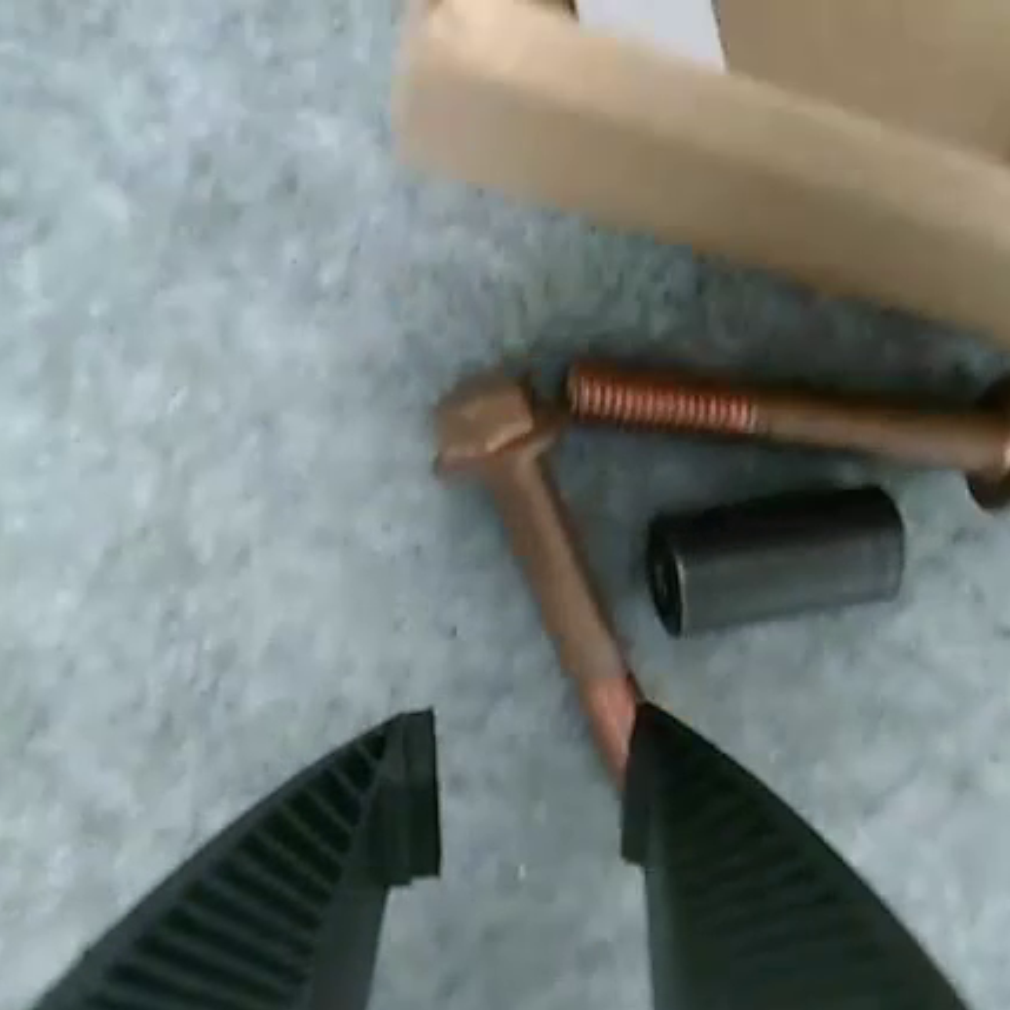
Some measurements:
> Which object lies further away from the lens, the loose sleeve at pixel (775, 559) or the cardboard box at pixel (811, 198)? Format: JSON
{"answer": "loose sleeve"}
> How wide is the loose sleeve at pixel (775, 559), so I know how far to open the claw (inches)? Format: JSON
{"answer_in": 0.7}
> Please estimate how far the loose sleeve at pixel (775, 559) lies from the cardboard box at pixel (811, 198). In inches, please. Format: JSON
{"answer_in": 2.5}
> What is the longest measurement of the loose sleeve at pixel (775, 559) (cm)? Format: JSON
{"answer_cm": 3.7}
